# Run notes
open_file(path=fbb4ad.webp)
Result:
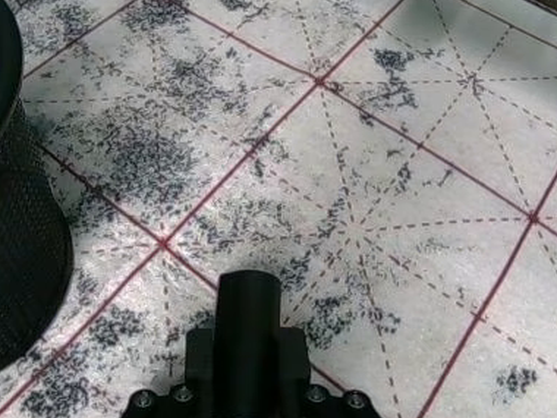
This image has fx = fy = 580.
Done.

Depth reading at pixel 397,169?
approximately 233 millimetres
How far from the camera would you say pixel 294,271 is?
approximately 205 millimetres
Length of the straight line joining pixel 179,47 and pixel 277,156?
approximately 72 millimetres
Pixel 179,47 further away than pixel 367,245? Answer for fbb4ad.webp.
yes
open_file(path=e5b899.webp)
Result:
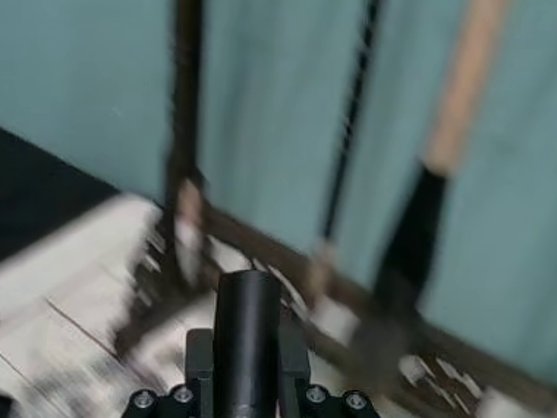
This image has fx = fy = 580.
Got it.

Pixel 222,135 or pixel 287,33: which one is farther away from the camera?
pixel 222,135
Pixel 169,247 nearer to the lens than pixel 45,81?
yes
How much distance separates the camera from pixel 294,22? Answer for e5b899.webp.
approximately 364 millimetres
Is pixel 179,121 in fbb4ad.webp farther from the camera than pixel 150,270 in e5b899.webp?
no
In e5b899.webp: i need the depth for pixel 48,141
approximately 544 millimetres
